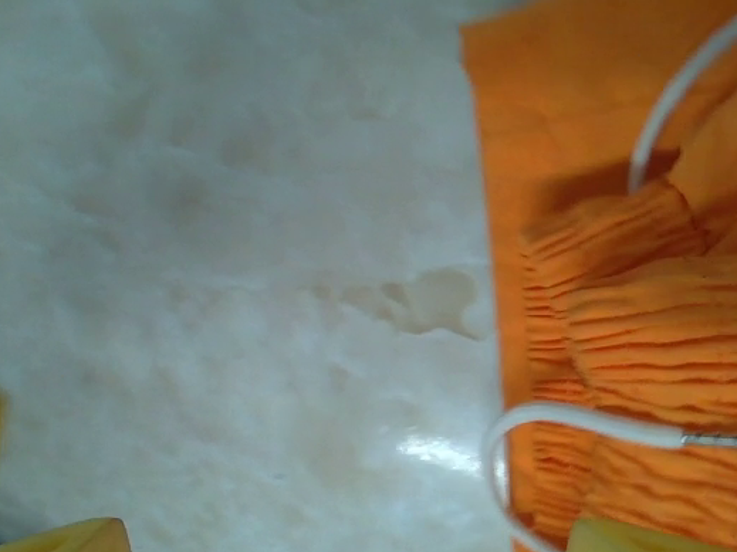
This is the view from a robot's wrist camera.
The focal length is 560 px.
Which vertical image direction should the gripper follow to line up with the waistband at (x=629, y=344)?
up
Is the drawstring at (x=574, y=422) placed to the left of the hand? True or false?
false
camera fixed. does the bright orange shorts at (x=643, y=317) move left or right to get centred horizontally?
left
Tell me if the drawstring at (x=574, y=422) is up or down from the bright orange shorts at (x=643, y=317) in this photo.
down
Would the fingertips overshoot the level of the bright orange shorts at (x=643, y=317) were the gripper moved 0.09 metres forward along its axis? True or false?
true
